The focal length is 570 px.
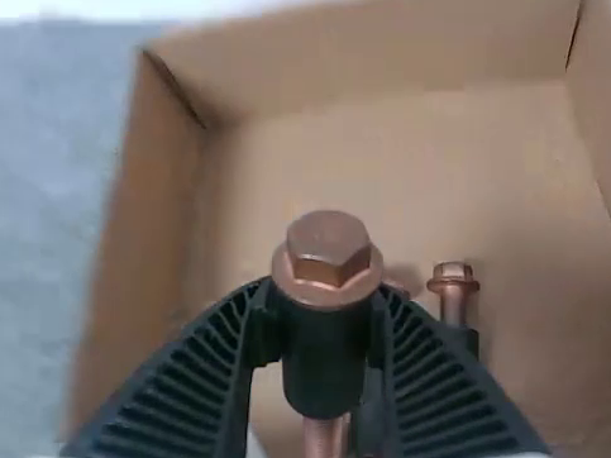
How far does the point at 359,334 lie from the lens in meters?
0.119

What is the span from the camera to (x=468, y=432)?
0.282ft

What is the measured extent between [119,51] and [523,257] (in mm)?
272

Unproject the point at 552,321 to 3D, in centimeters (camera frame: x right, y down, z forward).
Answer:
(9.9, 3.7, 22.4)

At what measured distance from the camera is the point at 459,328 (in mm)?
219

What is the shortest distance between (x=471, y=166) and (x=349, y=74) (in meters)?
0.073

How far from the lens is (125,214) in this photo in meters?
0.222

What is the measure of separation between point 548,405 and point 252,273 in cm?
13.5

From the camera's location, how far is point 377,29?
0.244 m

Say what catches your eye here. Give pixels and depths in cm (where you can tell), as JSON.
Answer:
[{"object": "sleeve", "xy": [472, 342]}, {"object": "cardboard box", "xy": [482, 148], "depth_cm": 26.6}]

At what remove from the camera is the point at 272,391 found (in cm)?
23.9

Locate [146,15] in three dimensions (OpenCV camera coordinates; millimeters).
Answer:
(-99, -133, 361)

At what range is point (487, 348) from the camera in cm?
22.5

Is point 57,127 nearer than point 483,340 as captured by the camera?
No

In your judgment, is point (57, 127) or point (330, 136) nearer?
point (330, 136)

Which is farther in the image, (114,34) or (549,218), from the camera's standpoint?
(114,34)

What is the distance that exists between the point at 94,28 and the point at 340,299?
33.5 cm

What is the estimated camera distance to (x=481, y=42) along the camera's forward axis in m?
0.250
